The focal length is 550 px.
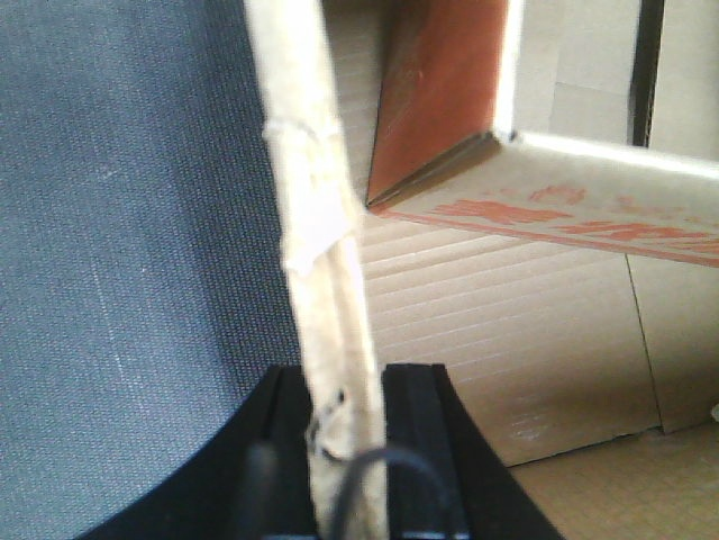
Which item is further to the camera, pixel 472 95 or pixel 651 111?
pixel 651 111

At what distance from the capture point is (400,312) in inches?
9.71

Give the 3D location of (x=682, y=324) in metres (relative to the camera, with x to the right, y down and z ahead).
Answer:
(0.155, 0.036, 0.259)

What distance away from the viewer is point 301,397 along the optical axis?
3.85 inches

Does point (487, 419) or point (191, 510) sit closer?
point (191, 510)

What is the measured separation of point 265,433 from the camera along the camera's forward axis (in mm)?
85

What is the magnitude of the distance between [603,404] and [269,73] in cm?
23.9

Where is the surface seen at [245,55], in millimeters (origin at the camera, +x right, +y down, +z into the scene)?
(-47, -88, 258)

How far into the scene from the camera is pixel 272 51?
0.08m

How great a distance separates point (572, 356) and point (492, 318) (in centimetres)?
4.1

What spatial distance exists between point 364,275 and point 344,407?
16.2cm

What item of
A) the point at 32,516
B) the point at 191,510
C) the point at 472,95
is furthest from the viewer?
the point at 32,516

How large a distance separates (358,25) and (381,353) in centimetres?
14.5

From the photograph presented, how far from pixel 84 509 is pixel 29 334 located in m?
0.08

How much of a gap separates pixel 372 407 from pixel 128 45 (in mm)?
228

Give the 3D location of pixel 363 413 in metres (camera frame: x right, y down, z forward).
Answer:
(0.003, 0.026, 0.086)

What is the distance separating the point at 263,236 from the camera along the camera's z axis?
0.26 m

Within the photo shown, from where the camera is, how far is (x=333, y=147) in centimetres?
8.2

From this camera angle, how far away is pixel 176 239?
0.25 metres

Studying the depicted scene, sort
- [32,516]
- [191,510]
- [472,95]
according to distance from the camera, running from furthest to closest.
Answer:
[32,516]
[472,95]
[191,510]

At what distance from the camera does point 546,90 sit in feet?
0.79

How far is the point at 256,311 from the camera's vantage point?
0.26 meters

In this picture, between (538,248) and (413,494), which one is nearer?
(413,494)
